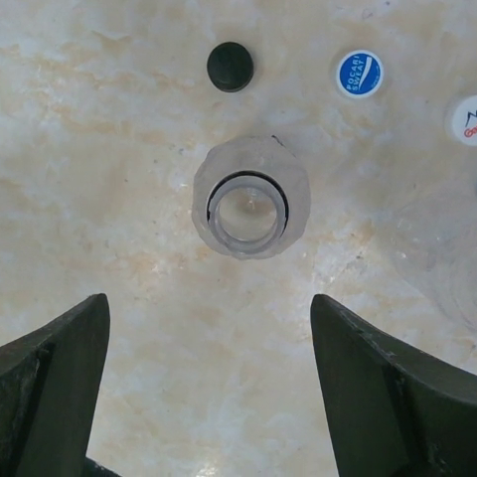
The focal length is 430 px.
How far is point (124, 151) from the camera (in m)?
0.304
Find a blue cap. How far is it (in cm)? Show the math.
Location: (359, 75)
Opposite edges: (360, 51), (360, 96)
Span in pixels = 96 - 51 = 45 px
True span ≈ 2.7 cm
Depth = focal length * true span / span in pixels = 430 * 2.7 / 45 = 25.8 cm
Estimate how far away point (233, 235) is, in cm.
15.9
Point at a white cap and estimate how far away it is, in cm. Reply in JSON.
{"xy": [475, 119], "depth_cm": 26.5}
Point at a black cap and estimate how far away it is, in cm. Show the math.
Location: (230, 67)
Opposite edges: (230, 42), (230, 91)
Span in pixels = 91 - 42 = 49 px
True span ≈ 3.0 cm
Depth = focal length * true span / span in pixels = 430 * 3.0 / 49 = 26.3 cm
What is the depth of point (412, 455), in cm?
7.2
